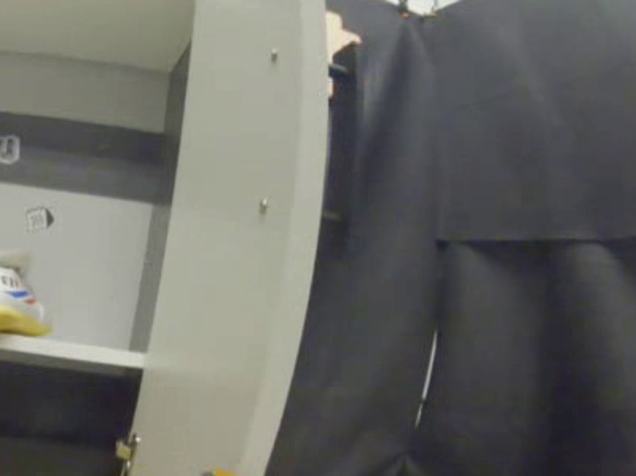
The surface at (3,421) is at a depth of 0.555 m.
The camera sees the surface at (376,167) at a depth of 1.202 m.
The straight-line distance between the surface at (3,421) and the surface at (157,99) is 0.584 m.
Along the camera's viewing axis, the surface at (88,153) is 0.666 m out.
